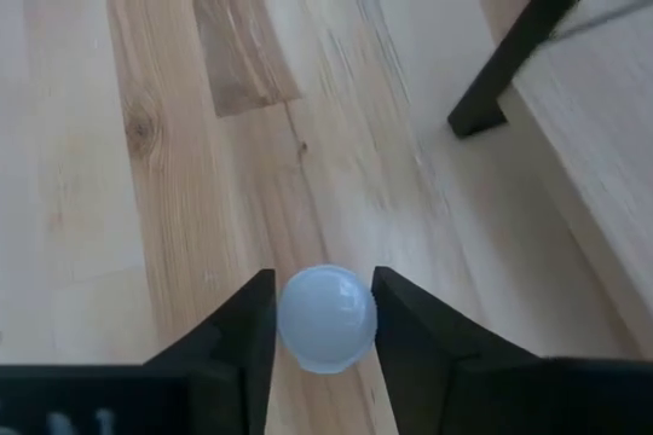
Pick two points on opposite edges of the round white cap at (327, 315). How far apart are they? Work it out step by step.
True size ≈ 2.7 cm
Edges: (327, 265), (327, 373)
Apparent size = 373 − 265 = 108 px
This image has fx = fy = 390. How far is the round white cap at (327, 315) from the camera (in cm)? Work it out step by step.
Depth = focal length × true size / apparent size = 390 × 2.7 / 108 = 9.8 cm
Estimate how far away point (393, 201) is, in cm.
16.7
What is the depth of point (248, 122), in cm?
18.0
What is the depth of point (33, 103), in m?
0.191
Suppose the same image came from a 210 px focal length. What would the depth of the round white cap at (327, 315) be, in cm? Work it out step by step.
Depth = focal length × true size / apparent size = 210 × 2.7 / 108 = 5.2 cm
